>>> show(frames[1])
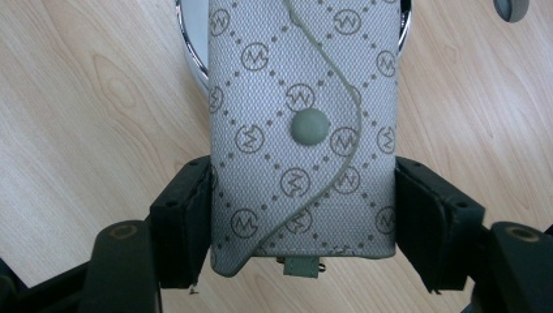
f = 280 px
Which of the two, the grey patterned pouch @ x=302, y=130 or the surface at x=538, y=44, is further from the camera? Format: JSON {"answer": "surface at x=538, y=44"}
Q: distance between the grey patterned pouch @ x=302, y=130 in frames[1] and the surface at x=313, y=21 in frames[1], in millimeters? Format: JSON {"answer_mm": 29}
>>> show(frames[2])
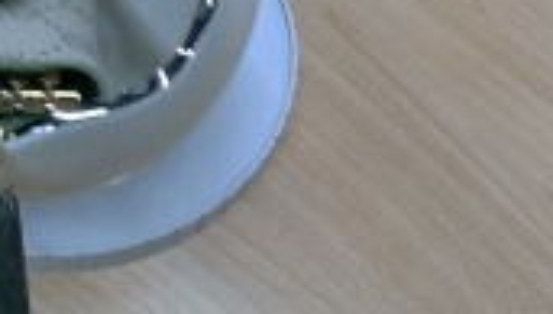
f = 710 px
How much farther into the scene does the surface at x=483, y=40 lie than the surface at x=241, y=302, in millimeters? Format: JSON {"answer_mm": 74}
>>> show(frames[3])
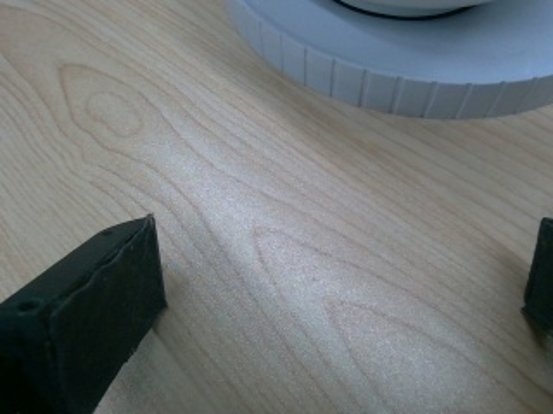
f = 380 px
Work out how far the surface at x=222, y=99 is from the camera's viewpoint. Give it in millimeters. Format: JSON {"answer_mm": 128}
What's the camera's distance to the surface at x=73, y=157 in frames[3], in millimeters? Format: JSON {"answer_mm": 121}
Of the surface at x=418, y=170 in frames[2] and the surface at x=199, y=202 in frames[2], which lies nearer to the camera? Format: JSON {"answer": "surface at x=199, y=202 in frames[2]"}
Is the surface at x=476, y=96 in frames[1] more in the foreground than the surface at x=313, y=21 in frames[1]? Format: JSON {"answer": false}
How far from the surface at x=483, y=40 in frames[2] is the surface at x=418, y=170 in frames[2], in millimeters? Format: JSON {"answer_mm": 74}
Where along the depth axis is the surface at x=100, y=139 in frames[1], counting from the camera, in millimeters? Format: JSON {"answer_mm": 210}
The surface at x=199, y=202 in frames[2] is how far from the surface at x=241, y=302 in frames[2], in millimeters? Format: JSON {"answer_mm": 37}
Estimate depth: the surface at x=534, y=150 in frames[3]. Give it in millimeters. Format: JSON {"answer_mm": 108}
